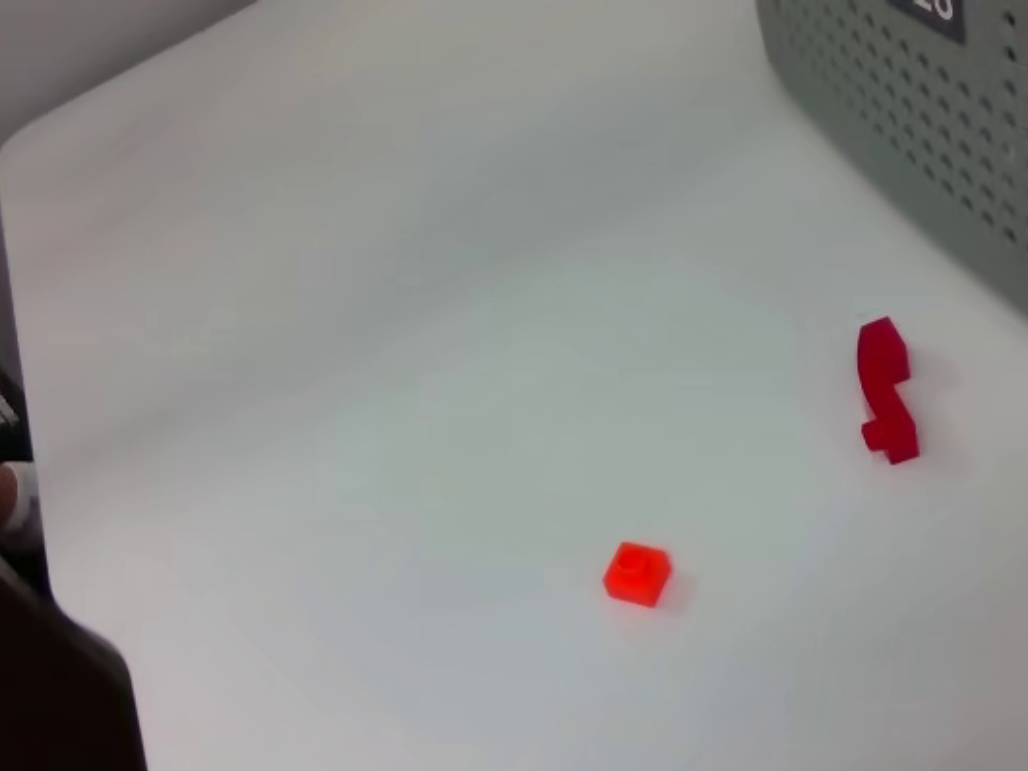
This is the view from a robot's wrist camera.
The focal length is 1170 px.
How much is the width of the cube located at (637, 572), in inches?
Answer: Approx. 0.7 in.
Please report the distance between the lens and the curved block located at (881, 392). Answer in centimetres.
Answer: Approx. 36.7 cm.
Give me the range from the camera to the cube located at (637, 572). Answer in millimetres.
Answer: Approx. 358 mm.
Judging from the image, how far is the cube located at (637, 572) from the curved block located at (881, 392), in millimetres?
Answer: Approx. 95 mm.
